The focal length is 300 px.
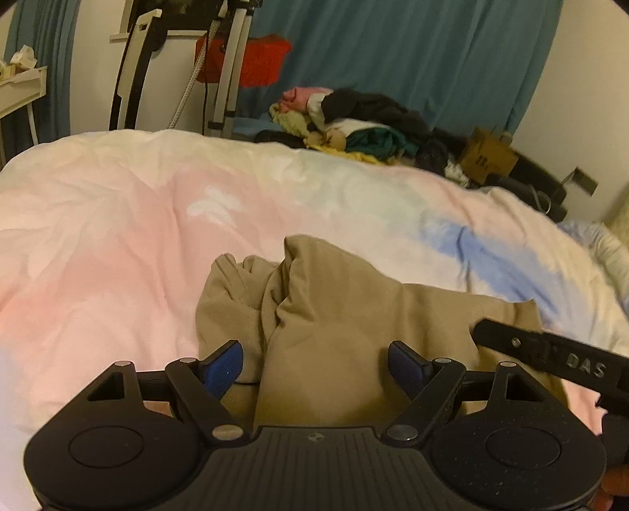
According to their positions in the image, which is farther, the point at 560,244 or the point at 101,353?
the point at 560,244

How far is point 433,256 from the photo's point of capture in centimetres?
36.4

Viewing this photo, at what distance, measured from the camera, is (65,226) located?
0.223m

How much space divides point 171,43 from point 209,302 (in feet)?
5.230

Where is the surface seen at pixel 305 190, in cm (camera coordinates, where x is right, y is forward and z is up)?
(-1.2, 40.1, 8.9)

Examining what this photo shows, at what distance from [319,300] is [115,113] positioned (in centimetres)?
135.7

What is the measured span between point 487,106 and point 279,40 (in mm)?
1385

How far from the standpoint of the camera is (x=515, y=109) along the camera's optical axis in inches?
60.09

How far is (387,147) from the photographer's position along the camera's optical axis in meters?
1.169

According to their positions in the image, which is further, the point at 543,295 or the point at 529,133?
the point at 529,133

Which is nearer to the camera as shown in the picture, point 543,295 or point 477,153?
point 543,295

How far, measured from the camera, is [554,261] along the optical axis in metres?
0.509

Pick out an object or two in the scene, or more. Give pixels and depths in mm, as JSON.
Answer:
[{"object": "bed", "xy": [114, 235], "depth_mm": 231}, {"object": "pastel duvet", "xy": [154, 235], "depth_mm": 246}, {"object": "tan garment", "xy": [346, 311], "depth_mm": 167}, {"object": "red bag", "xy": [262, 59], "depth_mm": 900}, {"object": "metal stand", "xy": [230, 75], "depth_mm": 808}]

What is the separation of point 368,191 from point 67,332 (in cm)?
40.9

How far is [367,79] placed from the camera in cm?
130.3

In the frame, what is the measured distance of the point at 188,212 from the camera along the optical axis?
273 mm

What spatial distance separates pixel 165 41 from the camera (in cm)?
105.5

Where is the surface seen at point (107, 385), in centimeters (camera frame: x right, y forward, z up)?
(-6.6, 7.1, -4.0)
